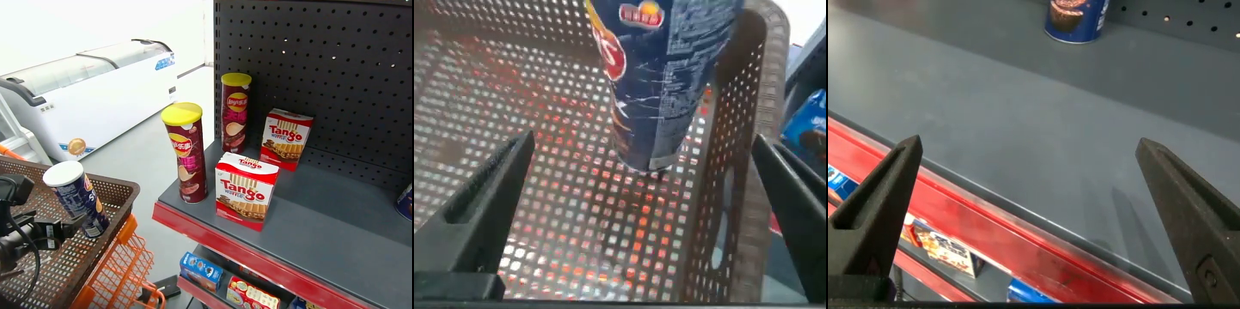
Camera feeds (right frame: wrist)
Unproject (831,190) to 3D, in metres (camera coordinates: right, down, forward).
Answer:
(-0.408, 0.072, 0.534)

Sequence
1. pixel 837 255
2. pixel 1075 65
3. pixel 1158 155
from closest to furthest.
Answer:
pixel 837 255
pixel 1158 155
pixel 1075 65

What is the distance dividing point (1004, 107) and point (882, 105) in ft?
0.354

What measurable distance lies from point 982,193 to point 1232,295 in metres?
0.156

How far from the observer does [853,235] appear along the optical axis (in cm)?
7.0

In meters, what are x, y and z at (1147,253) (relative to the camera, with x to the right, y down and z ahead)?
(0.074, 0.064, 0.190)

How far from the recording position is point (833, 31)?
11.70 inches

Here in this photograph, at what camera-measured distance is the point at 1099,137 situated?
0.817ft

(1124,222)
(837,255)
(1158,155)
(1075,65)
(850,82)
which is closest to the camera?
(837,255)

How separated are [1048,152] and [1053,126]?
0.094ft

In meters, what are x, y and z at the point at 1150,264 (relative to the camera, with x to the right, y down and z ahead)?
(0.073, 0.070, 0.185)

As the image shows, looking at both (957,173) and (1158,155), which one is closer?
(1158,155)

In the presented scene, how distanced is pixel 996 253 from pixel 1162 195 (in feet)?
0.436

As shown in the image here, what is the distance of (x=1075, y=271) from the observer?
0.595 ft

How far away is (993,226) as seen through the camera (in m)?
0.194

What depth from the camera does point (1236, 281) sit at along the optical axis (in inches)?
2.88

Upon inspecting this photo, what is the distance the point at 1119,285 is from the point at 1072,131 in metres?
0.128

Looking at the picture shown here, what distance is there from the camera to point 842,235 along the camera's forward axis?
0.228 feet

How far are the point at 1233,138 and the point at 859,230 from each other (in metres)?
0.295

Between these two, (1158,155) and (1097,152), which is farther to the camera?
(1097,152)

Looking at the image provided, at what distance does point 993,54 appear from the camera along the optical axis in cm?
29.7

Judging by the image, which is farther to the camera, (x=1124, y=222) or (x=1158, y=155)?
(x=1124, y=222)

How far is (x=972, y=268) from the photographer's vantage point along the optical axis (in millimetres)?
499
